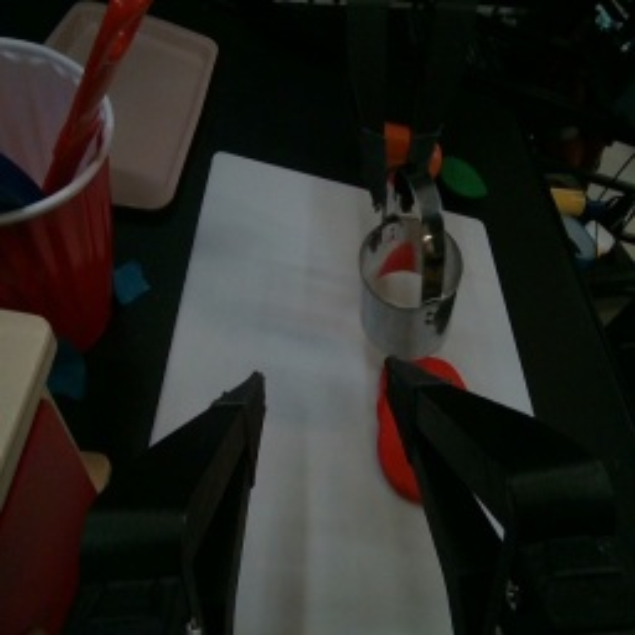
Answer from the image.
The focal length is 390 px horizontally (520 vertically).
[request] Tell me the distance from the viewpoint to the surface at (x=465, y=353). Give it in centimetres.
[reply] 30.9
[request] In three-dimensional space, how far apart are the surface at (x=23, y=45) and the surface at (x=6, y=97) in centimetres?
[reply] 2.3
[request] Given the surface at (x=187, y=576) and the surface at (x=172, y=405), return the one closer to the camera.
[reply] surface at (x=187, y=576)
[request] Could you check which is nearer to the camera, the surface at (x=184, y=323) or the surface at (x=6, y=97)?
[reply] surface at (x=6, y=97)
